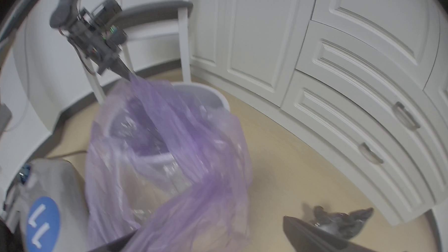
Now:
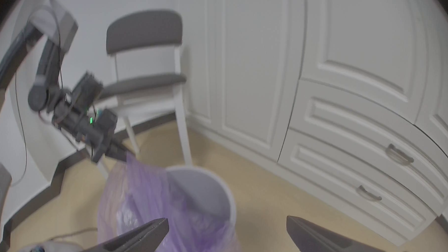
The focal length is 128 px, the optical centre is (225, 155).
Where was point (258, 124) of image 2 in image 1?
[264, 66]
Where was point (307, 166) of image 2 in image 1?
[310, 113]
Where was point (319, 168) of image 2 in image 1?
[323, 116]
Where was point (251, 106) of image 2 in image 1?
[259, 47]
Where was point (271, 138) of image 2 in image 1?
[277, 80]
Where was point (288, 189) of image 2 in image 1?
[288, 137]
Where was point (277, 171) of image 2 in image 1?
[279, 118]
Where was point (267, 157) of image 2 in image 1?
[270, 102]
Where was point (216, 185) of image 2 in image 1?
[212, 97]
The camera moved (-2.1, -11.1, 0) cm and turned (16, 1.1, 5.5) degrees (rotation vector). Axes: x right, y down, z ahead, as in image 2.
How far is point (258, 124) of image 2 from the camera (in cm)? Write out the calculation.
Match in image 1: (264, 66)
Lens distortion: too large to triangulate
Estimated depth: about 55.1 cm
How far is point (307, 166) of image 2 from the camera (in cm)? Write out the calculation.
Match in image 1: (310, 113)
Lens distortion: too large to triangulate
Estimated depth: about 46.8 cm
